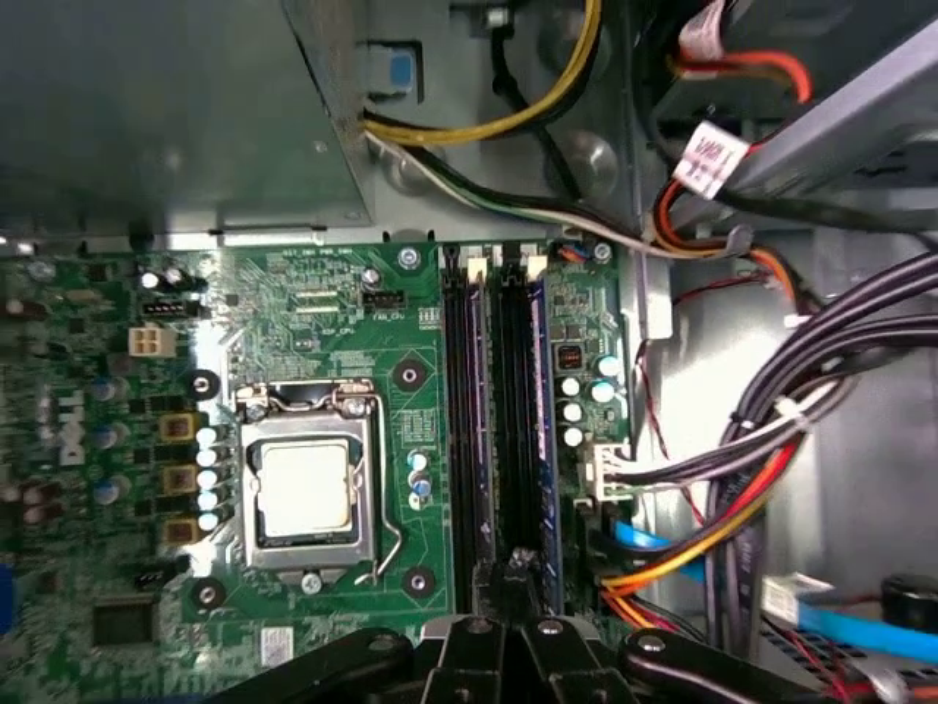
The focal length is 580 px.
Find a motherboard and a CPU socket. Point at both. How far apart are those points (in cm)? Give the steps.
Motherboard: at (271, 451), depth ≈ 20.5 cm
CPU socket: at (308, 448), depth ≈ 20.6 cm
Gap across the image ≈ 1.3 cm
Depth gap = 20.6 − 20.5 = 0.1 cm
Total distance = √(gap across the image² + depth gap²) = √(1.3² + 0.1²) = 1.3 cm
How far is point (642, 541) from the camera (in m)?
0.184
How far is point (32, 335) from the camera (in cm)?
20.8
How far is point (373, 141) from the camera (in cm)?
21.7
